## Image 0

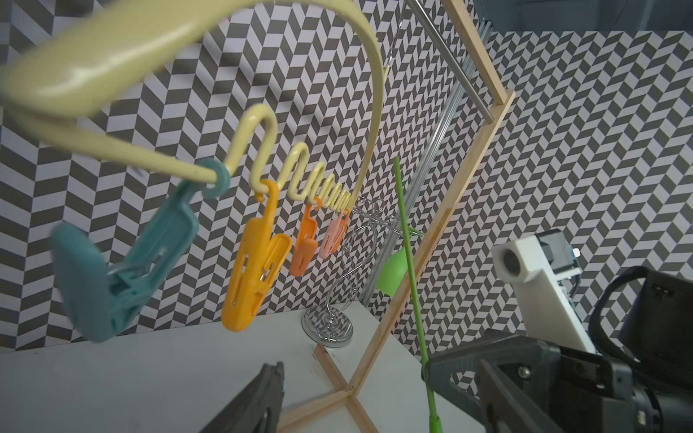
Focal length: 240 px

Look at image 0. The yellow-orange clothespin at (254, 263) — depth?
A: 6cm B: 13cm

B

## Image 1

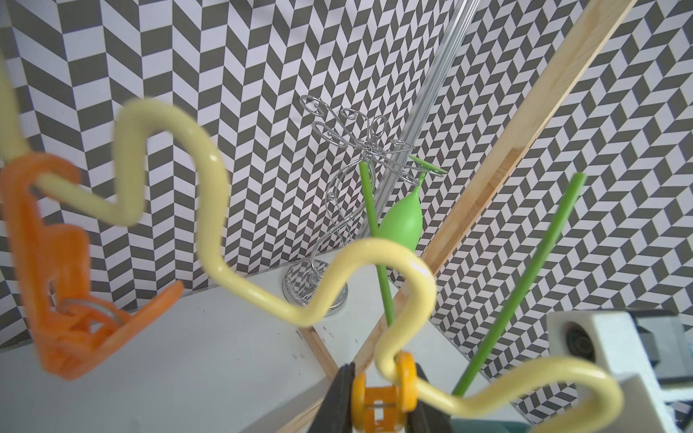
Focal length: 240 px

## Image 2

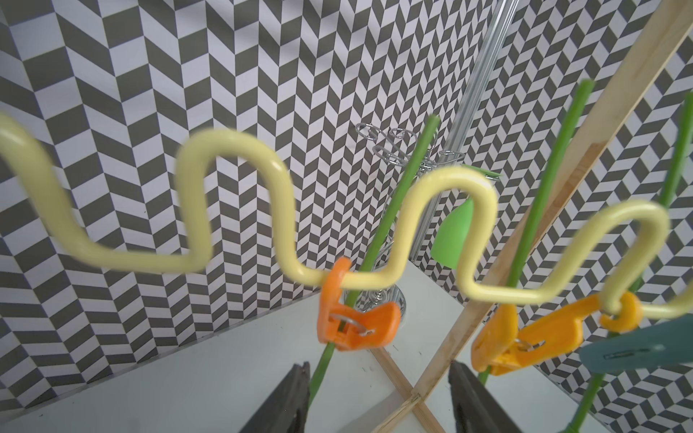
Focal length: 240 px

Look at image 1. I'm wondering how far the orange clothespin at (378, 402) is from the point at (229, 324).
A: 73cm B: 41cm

B

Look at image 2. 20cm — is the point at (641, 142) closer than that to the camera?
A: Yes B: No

B

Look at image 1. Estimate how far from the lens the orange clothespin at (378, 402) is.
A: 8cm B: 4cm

A

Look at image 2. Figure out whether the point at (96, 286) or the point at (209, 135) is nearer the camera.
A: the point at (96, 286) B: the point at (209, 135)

B

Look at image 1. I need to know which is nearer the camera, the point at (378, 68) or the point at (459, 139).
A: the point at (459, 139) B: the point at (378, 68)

B

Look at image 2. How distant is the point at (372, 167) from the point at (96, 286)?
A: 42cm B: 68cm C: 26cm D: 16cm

A

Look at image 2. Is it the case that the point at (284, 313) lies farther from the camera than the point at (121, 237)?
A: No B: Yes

B

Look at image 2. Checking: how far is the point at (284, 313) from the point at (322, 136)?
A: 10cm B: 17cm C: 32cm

C

